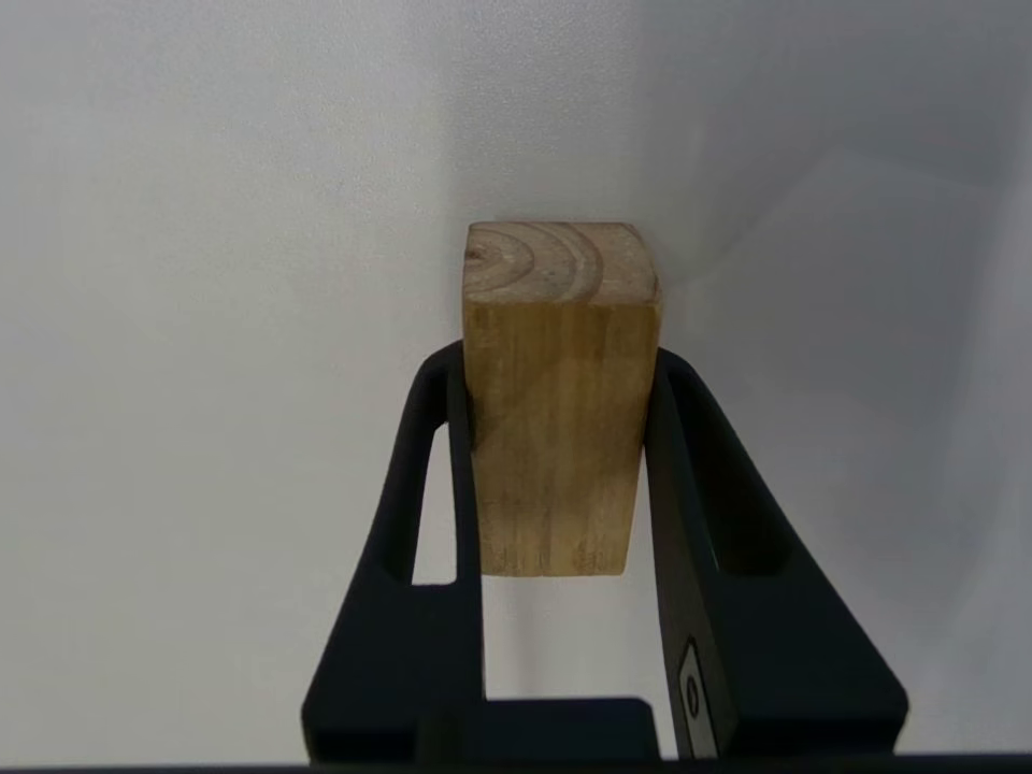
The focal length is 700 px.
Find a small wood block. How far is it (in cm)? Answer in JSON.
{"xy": [559, 277], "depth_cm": 10.5}
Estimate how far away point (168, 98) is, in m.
0.13
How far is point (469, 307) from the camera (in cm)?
10.2
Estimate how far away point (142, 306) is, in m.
0.16
